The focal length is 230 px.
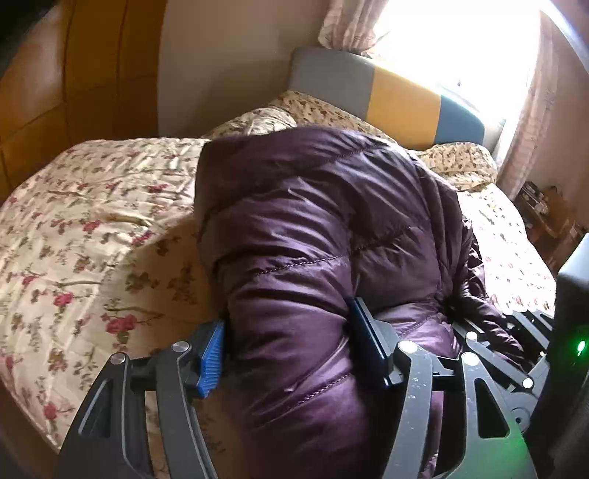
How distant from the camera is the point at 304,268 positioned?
0.343 ft

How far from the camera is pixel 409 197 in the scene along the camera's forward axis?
0.14 meters

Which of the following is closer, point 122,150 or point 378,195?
point 378,195

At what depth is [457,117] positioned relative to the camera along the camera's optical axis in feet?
2.65

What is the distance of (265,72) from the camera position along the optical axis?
1.02 m

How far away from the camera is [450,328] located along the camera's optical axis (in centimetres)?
13.1

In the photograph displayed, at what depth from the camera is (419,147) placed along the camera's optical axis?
0.89 metres

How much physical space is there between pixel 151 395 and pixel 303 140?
199mm

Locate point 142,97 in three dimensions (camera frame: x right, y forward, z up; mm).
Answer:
(-951, 950, 932)

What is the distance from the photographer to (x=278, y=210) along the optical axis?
0.378 feet

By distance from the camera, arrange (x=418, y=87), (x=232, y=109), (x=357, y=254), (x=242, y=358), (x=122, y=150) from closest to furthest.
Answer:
(x=242, y=358), (x=357, y=254), (x=122, y=150), (x=418, y=87), (x=232, y=109)

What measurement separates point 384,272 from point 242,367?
0.09 metres

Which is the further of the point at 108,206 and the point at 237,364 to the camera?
the point at 108,206

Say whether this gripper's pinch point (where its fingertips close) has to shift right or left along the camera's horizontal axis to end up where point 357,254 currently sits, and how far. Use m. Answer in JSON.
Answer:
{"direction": "right", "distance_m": 0.036}

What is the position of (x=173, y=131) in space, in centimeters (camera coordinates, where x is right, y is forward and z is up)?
(-84.9, 127.8, 80.2)

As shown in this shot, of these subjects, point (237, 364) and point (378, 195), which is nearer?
point (237, 364)

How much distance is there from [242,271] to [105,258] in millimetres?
192

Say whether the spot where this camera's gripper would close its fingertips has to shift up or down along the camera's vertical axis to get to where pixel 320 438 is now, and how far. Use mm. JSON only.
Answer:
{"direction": "down", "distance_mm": 36}

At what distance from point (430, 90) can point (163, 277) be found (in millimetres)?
1254

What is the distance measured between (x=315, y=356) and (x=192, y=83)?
158.4 cm

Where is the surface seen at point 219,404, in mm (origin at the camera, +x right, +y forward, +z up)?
(-49, 115, -102)

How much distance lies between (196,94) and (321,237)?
59.81 inches

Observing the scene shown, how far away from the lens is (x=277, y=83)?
1066 millimetres

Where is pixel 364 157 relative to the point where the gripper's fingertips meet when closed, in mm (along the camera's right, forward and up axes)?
(45, 4, 92)

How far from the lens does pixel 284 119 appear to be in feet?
2.31

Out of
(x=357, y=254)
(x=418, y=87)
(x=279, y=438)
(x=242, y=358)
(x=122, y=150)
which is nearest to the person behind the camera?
(x=279, y=438)

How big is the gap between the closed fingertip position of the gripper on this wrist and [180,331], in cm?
9.3
